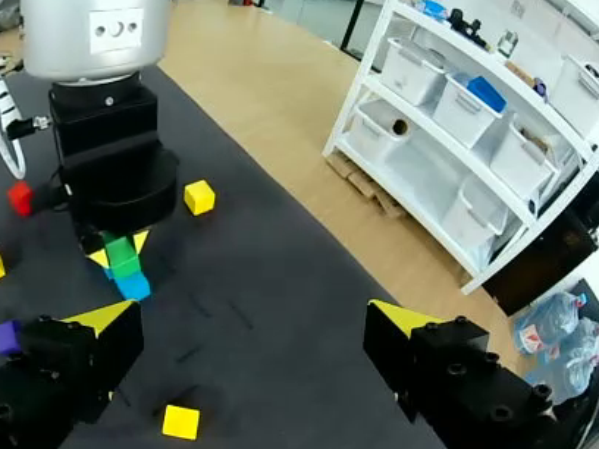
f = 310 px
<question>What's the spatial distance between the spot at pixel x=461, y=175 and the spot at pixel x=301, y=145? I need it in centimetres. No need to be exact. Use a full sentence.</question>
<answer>The distance from the spot at pixel x=461, y=175 to the spot at pixel x=301, y=145 is 95 centimetres.</answer>
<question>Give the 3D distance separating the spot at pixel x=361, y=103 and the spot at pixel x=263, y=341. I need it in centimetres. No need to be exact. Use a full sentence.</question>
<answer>From the spot at pixel x=361, y=103 to the spot at pixel x=263, y=341 it is 145 centimetres.</answer>
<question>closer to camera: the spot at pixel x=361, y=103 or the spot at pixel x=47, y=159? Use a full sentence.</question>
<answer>Out of the spot at pixel x=361, y=103 and the spot at pixel x=47, y=159, closest to the camera is the spot at pixel x=47, y=159.</answer>
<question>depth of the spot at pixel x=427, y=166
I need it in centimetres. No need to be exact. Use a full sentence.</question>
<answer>Seen from the camera, the spot at pixel x=427, y=166 lies at a depth of 166 centimetres.</answer>
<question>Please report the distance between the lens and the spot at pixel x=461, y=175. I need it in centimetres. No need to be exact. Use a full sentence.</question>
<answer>The picture puts the spot at pixel x=461, y=175 at a depth of 160 centimetres.</answer>
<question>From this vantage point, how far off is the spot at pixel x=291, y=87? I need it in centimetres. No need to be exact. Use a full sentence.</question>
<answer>In camera coordinates, the spot at pixel x=291, y=87 has a depth of 209 centimetres.</answer>
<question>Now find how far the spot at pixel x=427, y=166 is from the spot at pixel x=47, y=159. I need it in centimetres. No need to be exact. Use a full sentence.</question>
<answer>The actual distance between the spot at pixel x=47, y=159 and the spot at pixel x=427, y=166 is close to 174 centimetres.</answer>
